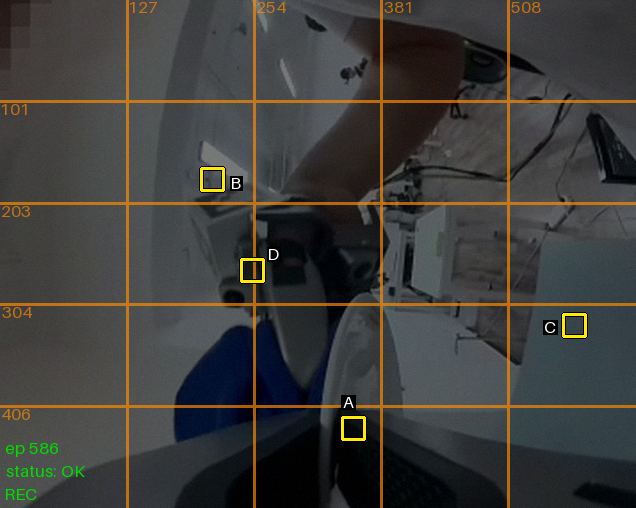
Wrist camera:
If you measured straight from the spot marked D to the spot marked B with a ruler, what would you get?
approx 3.334 m
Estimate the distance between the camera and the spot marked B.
Roughly 3.152 m from the viewpoint.
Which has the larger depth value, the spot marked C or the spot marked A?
The spot marked C is the farther one.
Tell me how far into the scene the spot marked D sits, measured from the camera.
Its depth is about 0.198 m.
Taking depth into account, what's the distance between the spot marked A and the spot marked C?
Roughly 0.740 m in a straight line.
